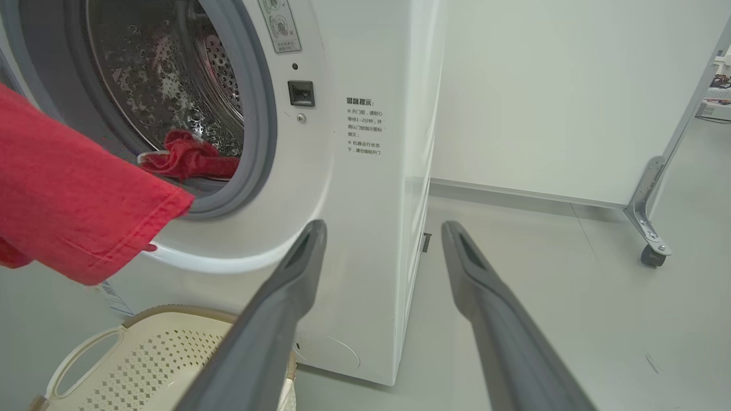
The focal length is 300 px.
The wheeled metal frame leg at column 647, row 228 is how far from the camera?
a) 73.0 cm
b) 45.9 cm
a
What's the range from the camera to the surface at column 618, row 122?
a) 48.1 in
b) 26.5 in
b
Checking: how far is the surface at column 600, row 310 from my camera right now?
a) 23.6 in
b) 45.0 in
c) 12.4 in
a
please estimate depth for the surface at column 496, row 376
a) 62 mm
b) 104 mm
a
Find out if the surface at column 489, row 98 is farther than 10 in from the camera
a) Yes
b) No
a
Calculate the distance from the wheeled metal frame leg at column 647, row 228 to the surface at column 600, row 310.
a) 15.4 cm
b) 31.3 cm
b
